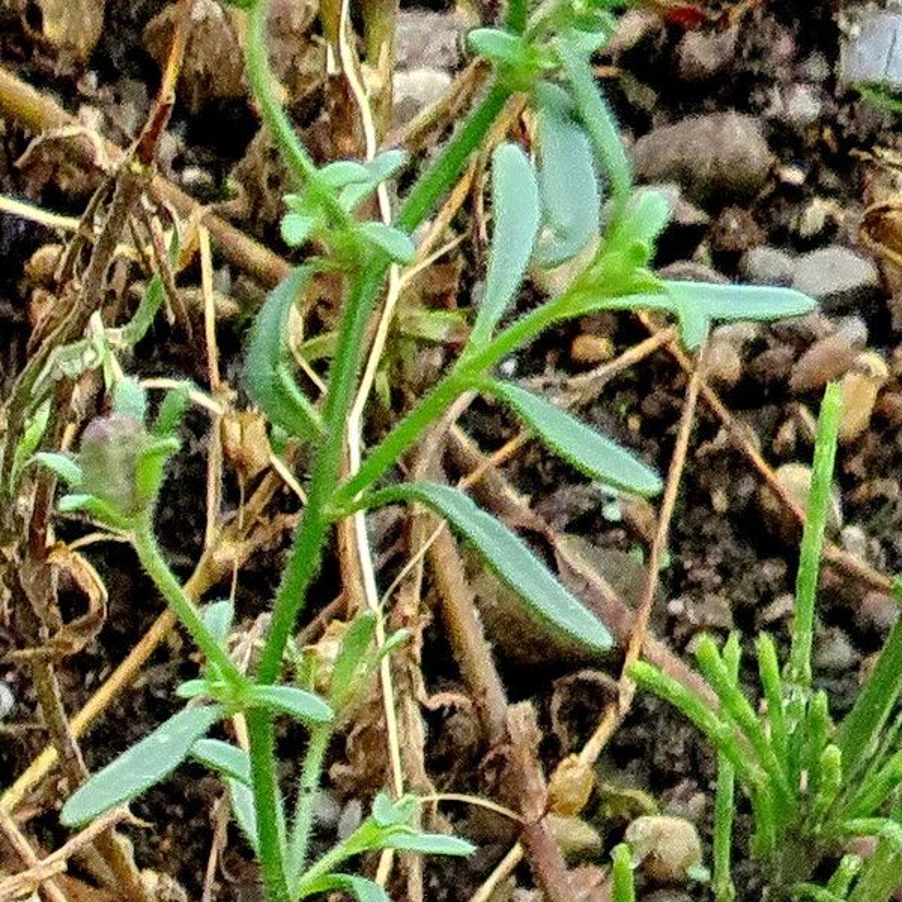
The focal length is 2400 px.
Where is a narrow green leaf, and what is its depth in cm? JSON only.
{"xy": [504, 558], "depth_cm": 13.5}
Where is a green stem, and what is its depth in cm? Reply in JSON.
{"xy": [451, 391], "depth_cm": 13.2}
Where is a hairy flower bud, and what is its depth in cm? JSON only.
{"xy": [113, 460], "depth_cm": 13.0}
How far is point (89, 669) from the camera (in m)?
0.201
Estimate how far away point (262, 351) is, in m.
0.140
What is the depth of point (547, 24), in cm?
13.3
